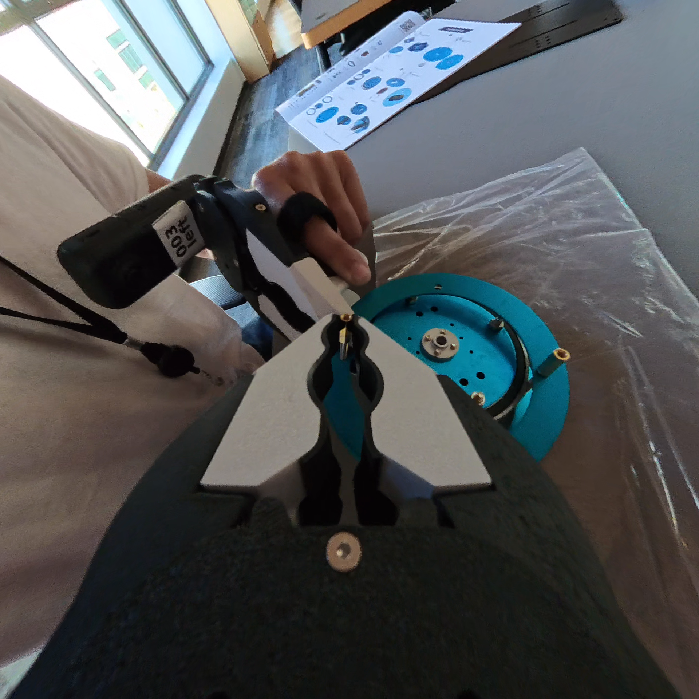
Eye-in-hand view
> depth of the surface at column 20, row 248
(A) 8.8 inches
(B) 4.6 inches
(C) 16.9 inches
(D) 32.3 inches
(A) 8.8 inches
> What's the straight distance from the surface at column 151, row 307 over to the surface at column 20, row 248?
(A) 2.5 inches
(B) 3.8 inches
(B) 3.8 inches
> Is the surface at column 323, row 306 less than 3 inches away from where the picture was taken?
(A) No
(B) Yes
(A) No
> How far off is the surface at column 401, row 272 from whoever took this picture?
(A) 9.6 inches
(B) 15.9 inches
(A) 9.6 inches
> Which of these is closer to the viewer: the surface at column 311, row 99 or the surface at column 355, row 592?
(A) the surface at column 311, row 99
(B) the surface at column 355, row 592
(B) the surface at column 355, row 592
